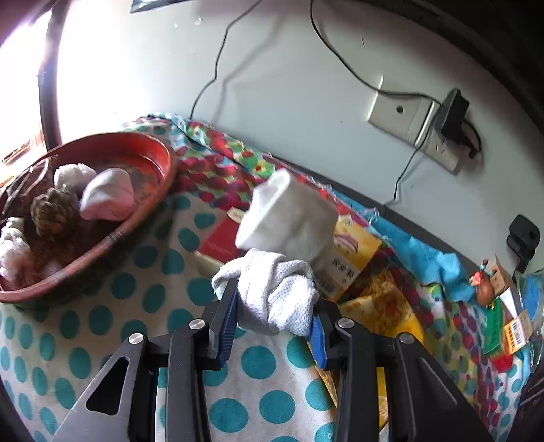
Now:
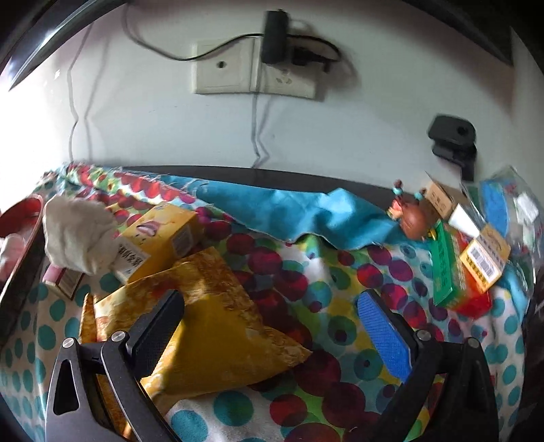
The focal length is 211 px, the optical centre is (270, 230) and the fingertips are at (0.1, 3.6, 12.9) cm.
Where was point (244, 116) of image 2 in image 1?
[400, 162]
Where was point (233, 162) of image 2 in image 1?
[370, 193]
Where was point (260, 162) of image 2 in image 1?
[392, 203]
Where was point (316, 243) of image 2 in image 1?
[439, 290]
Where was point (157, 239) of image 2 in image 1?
[360, 256]
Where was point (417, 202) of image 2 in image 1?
[488, 278]
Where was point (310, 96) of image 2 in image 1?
[451, 169]
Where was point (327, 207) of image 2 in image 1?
[442, 264]
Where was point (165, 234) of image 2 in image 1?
[365, 254]
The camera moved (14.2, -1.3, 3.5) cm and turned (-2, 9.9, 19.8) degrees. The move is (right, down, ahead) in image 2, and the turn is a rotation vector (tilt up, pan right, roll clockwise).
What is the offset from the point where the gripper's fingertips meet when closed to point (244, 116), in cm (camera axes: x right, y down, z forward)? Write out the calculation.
In image 1: (400, 162)
Lens distortion: too large to triangulate
Depth ≈ 26.6 cm
Right of the camera ≈ -3.7 cm
Down from the camera ≈ -16.3 cm
Offset = (right, down, depth) - fingertips = (-3.7, -16.3, 26.6) - (0.1, 3.6, 12.9) = (-3.8, -19.9, 13.7) cm
Between the fingers? no
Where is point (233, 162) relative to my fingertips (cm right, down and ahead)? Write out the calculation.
In image 1: (370, 193)
Lens distortion: too large to triangulate
Depth ≈ 31.6 cm
Right of the camera ≈ -5.9 cm
Down from the camera ≈ -10.8 cm
Offset = (right, down, depth) - fingertips = (-5.9, -10.8, 31.6) - (0.1, 3.6, 12.9) = (-6.0, -14.4, 18.7) cm
Between the fingers? no
